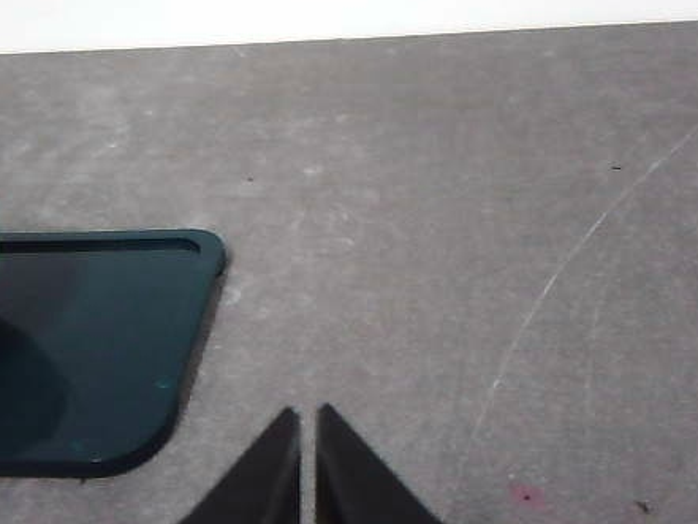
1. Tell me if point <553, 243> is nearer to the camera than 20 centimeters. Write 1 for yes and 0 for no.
0
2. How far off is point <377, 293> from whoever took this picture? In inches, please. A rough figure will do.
Depth: 14 inches.
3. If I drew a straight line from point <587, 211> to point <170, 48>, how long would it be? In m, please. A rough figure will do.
It comes to 0.45 meters.
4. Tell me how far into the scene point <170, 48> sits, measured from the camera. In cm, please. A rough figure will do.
68 centimeters from the camera.
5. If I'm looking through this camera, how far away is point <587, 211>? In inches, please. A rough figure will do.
16 inches or so.
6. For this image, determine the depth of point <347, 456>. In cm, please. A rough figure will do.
Depth: 10 centimeters.
